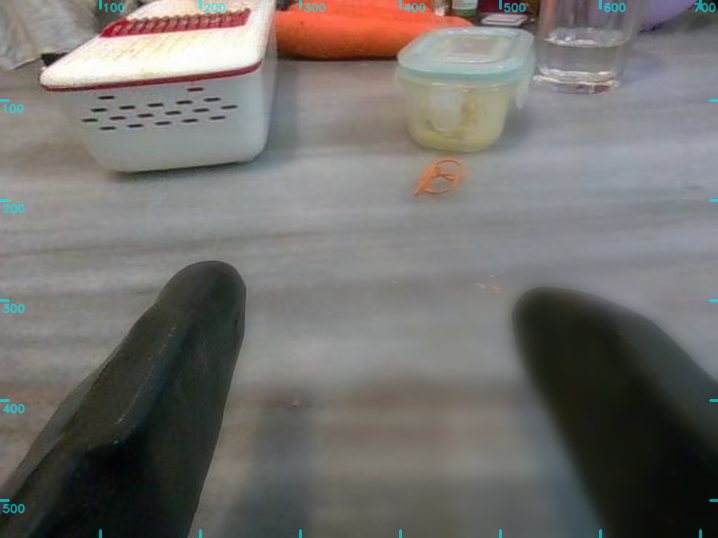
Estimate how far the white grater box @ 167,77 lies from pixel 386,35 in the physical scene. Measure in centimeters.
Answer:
approx. 23.8 centimetres
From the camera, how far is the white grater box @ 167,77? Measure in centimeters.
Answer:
approx. 22.0 centimetres
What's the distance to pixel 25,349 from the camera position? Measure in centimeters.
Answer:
approx. 15.9 centimetres
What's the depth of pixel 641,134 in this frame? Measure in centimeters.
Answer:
approx. 26.3 centimetres
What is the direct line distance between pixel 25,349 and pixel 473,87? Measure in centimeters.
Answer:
approx. 21.8 centimetres
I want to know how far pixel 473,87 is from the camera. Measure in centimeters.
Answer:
approx. 23.4 centimetres
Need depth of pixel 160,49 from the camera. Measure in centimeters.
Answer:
approx. 23.9 centimetres
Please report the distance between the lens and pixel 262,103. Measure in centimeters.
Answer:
approx. 24.2 centimetres
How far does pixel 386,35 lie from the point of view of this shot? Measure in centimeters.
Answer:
approx. 39.9 centimetres
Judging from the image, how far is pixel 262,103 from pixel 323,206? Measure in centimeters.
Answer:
approx. 6.8 centimetres
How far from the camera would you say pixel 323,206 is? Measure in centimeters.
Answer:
approx. 22.1 centimetres
